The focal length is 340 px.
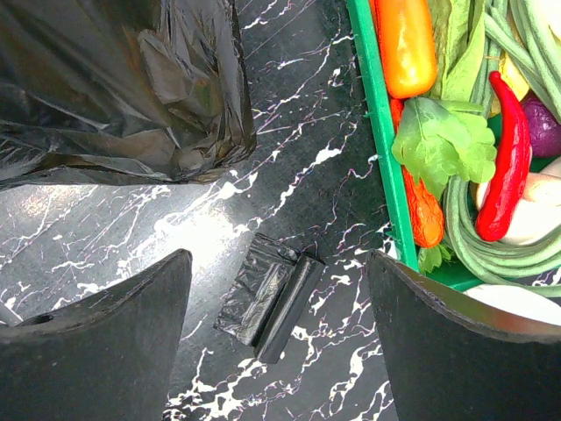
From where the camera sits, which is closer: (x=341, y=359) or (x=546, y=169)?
(x=546, y=169)

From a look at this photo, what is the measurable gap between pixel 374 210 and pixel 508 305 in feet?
0.492

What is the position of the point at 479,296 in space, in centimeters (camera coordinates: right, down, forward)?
(17.3, 7.3, 30.1)

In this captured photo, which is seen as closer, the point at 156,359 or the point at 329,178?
the point at 156,359

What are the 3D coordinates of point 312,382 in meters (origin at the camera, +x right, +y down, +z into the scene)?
(0.033, 0.194, 0.392)

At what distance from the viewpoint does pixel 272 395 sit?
39.1cm

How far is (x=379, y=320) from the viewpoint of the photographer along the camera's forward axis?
0.426 ft

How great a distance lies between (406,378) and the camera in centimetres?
10.3

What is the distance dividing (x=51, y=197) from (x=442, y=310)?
383 millimetres

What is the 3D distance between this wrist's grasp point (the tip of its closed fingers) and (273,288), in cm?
23.1

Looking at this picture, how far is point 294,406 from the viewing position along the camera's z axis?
15.53 inches

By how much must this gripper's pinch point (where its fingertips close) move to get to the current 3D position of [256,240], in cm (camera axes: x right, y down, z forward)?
(-2.8, 0.9, 21.7)

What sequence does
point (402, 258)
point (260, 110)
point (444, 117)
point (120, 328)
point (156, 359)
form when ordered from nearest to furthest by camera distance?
1. point (120, 328)
2. point (156, 359)
3. point (444, 117)
4. point (402, 258)
5. point (260, 110)

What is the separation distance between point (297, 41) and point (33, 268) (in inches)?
14.13

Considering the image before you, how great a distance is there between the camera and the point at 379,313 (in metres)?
0.129

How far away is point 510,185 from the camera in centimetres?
30.8

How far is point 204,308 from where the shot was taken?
0.372 metres

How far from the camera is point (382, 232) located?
1.237 feet

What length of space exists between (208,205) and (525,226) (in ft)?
1.038

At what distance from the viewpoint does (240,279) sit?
1.215ft

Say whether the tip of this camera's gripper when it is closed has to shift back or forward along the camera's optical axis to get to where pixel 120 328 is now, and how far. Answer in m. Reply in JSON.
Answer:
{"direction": "back", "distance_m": 0.068}

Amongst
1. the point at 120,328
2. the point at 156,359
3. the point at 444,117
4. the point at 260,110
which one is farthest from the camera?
the point at 260,110

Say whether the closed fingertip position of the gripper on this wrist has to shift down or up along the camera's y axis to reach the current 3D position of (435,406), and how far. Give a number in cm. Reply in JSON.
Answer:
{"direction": "down", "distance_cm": 2.9}

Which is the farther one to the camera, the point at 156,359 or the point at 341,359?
the point at 341,359

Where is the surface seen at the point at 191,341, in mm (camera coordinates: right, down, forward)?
(-102, 140, 376)

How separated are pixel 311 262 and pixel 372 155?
130 mm

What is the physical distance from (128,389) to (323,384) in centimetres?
35.4
